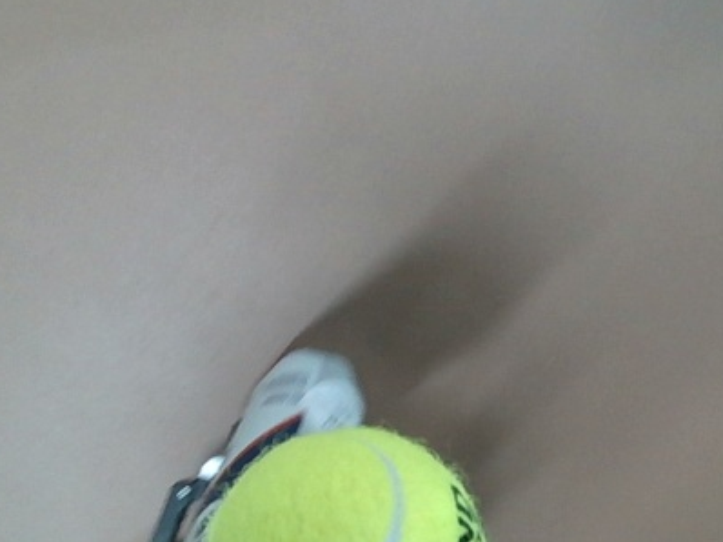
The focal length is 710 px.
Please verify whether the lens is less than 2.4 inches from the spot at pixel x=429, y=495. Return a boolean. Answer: False
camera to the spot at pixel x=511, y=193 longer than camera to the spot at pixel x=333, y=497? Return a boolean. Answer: True
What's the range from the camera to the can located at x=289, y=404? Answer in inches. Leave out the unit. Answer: 16.2
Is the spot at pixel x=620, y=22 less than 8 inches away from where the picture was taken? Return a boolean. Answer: False
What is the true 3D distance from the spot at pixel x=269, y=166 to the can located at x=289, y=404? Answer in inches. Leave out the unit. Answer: 5.8
